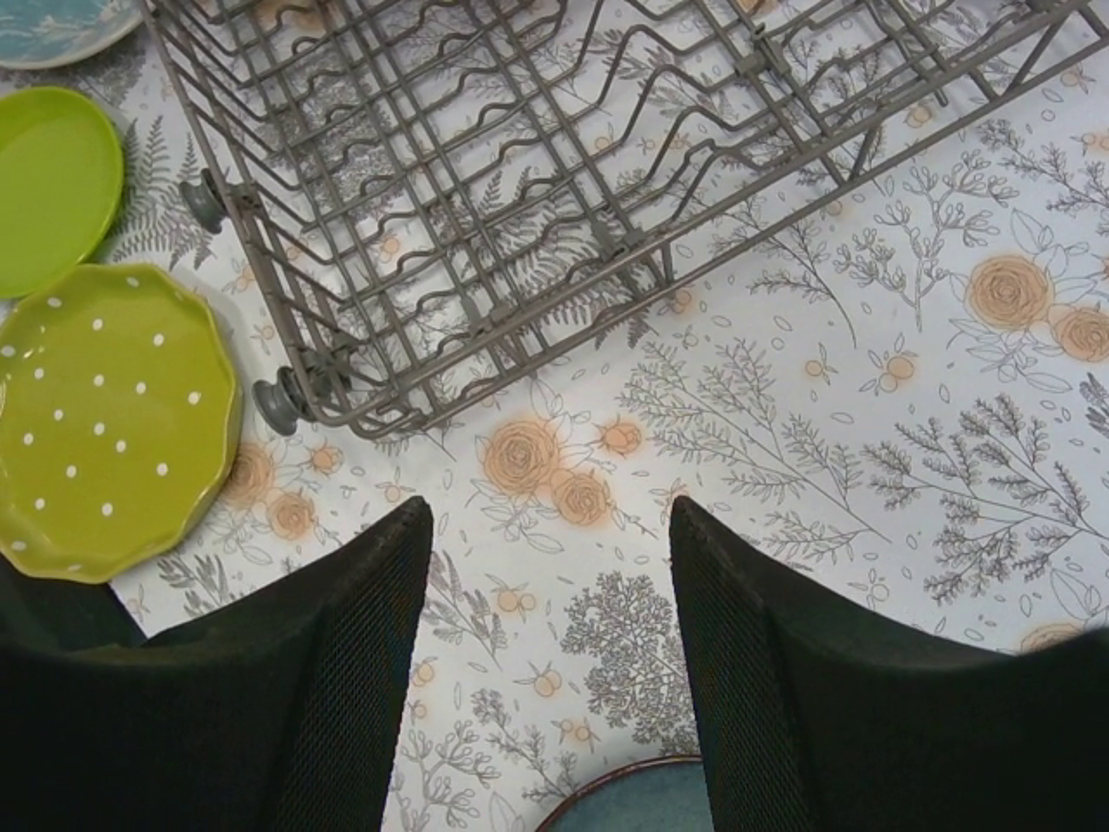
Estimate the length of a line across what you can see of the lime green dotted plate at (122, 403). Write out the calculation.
True size ≈ 18.8 cm
Opposite edges: (120, 266), (120, 571)
Size in the image = 571 - 266 = 305 px
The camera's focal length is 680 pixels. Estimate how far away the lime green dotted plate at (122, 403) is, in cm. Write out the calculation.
Distance from the camera = focal length × true size / size in the image = 680 × 18.8 / 305 = 41.9 cm
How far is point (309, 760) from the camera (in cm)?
7.6
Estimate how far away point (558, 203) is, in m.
0.394
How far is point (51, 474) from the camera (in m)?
0.421
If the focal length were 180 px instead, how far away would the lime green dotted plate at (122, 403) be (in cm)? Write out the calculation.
Distance from the camera = focal length × true size / size in the image = 180 × 18.8 / 305 = 11.1 cm
